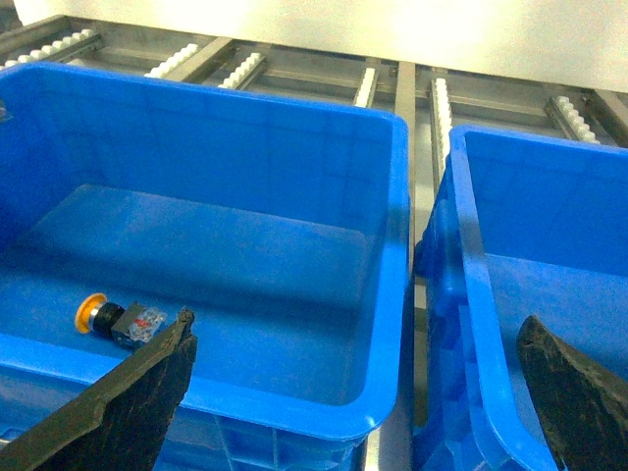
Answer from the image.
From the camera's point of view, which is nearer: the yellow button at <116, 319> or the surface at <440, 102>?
the yellow button at <116, 319>
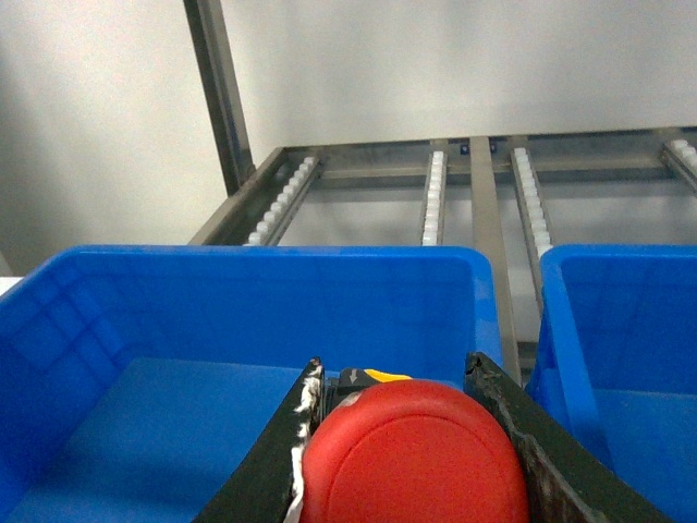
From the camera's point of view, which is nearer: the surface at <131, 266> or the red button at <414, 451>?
the red button at <414, 451>
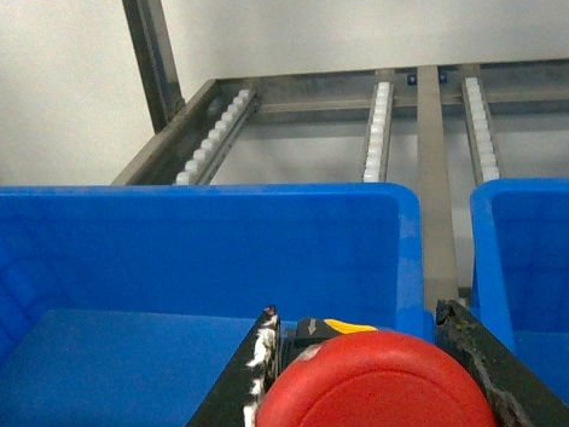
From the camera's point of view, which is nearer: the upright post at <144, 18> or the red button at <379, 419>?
the red button
